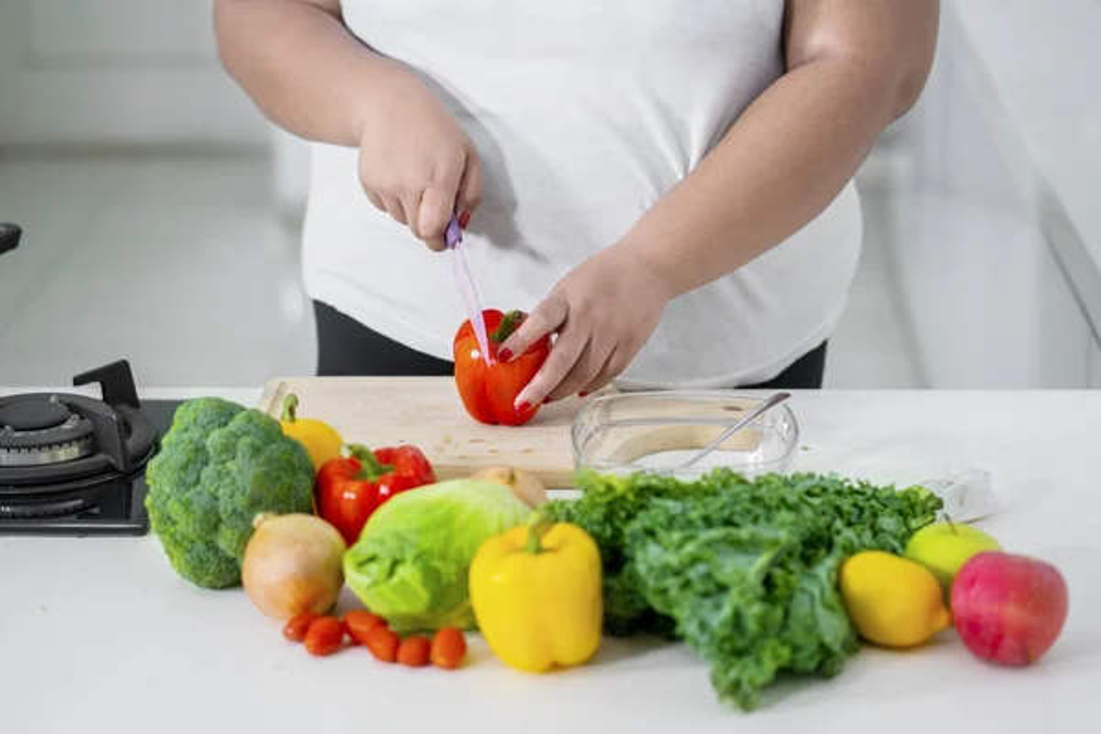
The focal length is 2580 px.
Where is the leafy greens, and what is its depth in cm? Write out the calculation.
Position in the image: (742, 566)
Edge pixels: (547, 511), (900, 551)
Size in pixels = sqrt((900 - 547)^2 + (551 - 511)^2) = 355 px
Actual size: about 22.9 cm
Distance = focal length * actual size / size in pixels = 2580 * 22.9 / 355 = 166.4 cm
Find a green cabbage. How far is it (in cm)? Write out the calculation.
Position in the image: (428, 551)
Edge pixels: (367, 608), (500, 485)
Size in pixels = sqrt((500 - 367)^2 + (608 - 485)^2) = 181 px
Actual size: about 12.0 cm
Distance = focal length * actual size / size in pixels = 2580 * 12.0 / 181 = 171.0 cm
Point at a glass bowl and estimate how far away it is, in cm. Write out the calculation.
Position in the image: (681, 433)
Edge pixels: (571, 432), (797, 435)
Size in pixels = sqrt((797 - 571)^2 + (435 - 432)^2) = 226 px
Actual size: about 18.4 cm
Distance = focal length * actual size / size in pixels = 2580 * 18.4 / 226 = 210.1 cm
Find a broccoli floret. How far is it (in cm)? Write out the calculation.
Position in the image: (222, 487)
Edge pixels: (178, 573), (259, 411)
Size in pixels = sqrt((259 - 178)^2 + (573 - 411)^2) = 181 px
Actual size: about 12.6 cm
Distance = focal length * actual size / size in pixels = 2580 * 12.6 / 181 = 179.6 cm
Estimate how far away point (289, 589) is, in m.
1.747
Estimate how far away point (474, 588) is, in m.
1.682
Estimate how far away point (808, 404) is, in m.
2.264
